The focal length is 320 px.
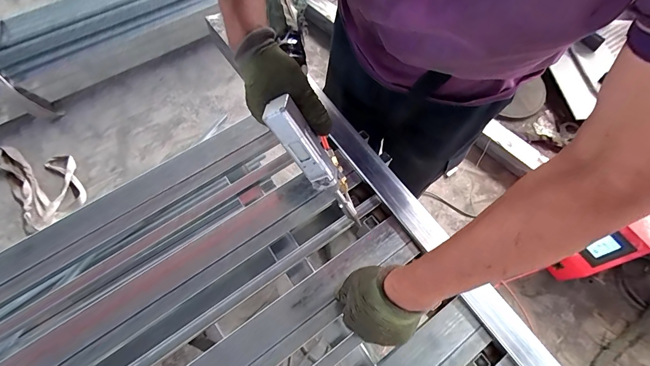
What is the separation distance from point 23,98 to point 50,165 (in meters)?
0.292

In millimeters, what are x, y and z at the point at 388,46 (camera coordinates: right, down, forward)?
(86, -184, 431)

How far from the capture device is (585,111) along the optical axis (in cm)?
146.5

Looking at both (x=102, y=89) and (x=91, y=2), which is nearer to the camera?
(x=91, y=2)

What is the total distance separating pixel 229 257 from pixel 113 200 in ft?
0.745

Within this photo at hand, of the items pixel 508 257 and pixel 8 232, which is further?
pixel 8 232

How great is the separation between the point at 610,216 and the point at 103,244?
2.156 feet

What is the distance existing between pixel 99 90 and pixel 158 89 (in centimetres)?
24.8

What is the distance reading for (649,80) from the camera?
220 mm

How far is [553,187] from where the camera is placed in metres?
0.285

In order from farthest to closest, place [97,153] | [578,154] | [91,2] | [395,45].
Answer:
1. [97,153]
2. [91,2]
3. [395,45]
4. [578,154]

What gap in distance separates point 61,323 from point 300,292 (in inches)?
14.11

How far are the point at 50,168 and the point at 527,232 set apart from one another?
170.3 cm

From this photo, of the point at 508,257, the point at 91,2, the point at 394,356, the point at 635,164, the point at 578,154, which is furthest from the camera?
the point at 91,2

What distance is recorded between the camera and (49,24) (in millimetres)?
1282

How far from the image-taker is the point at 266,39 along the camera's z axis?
38.6 centimetres

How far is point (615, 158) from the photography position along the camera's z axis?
0.827 feet

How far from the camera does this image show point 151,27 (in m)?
1.378

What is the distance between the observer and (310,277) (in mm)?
523

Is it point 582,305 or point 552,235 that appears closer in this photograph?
point 552,235

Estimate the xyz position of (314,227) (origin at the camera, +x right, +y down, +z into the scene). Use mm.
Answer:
(-21, 88, 635)

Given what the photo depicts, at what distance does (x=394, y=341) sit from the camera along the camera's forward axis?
1.418 feet

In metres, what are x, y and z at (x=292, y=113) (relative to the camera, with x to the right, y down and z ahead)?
(-0.038, -0.081, 0.373)
